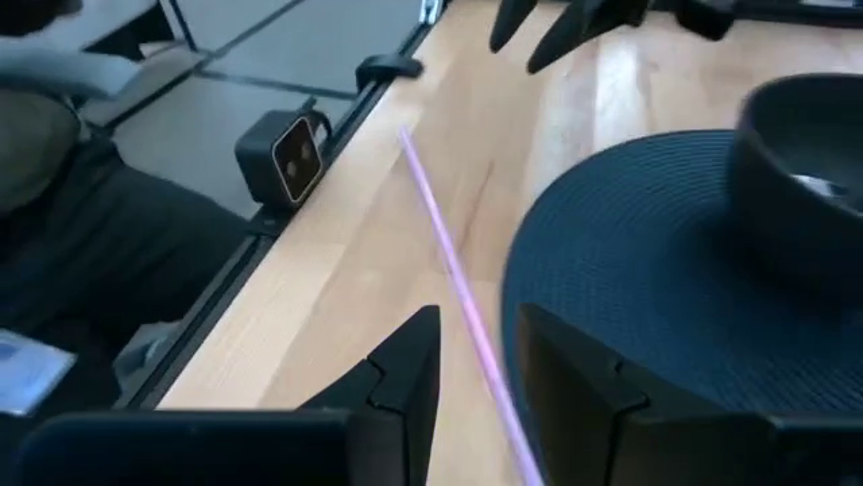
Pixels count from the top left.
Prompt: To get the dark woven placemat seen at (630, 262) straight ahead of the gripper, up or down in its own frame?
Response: Down.

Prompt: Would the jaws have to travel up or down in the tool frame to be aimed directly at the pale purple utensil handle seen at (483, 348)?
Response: Down.

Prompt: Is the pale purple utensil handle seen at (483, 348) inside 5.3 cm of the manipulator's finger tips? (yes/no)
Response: No.

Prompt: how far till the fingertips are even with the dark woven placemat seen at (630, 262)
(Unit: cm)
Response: Roughly 13.8 cm.

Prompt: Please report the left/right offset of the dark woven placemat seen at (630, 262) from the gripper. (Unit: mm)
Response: 104 mm to the right.

